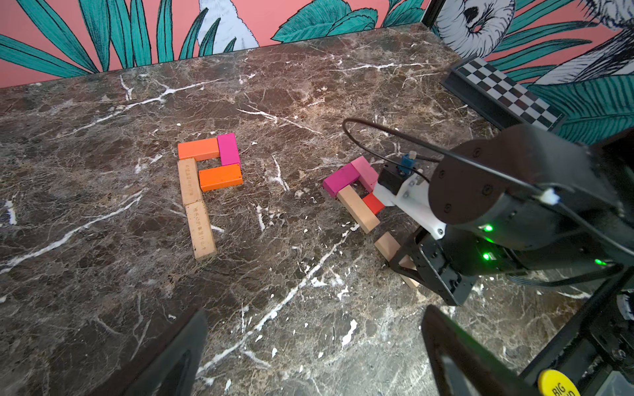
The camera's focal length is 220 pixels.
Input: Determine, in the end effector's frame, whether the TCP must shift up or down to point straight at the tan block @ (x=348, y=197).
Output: In the gripper frame, the vertical direction toward the tan block @ (x=348, y=197) is down.
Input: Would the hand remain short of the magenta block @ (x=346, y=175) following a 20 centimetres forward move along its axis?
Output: Yes.
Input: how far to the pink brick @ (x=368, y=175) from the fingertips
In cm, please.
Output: The pink brick @ (x=368, y=175) sits 31.0 centimetres from the gripper's fingertips.
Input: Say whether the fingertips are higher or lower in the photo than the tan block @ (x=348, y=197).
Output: In the photo, the fingertips appear lower than the tan block @ (x=348, y=197).
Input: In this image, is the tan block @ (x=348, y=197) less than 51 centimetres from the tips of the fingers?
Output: Yes.
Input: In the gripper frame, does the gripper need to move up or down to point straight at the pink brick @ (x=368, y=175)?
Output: In the tool frame, pointing straight at the pink brick @ (x=368, y=175) requires the gripper to move down.
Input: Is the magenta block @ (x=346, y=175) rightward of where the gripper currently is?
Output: Yes.
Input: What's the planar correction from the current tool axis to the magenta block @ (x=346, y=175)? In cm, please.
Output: Aligning the claw with the magenta block @ (x=346, y=175) in the gripper's own frame takes 5.9 centimetres to the right and 5.7 centimetres down.
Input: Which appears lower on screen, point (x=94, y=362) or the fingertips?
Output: In the image, point (x=94, y=362) appears lower than the fingertips.
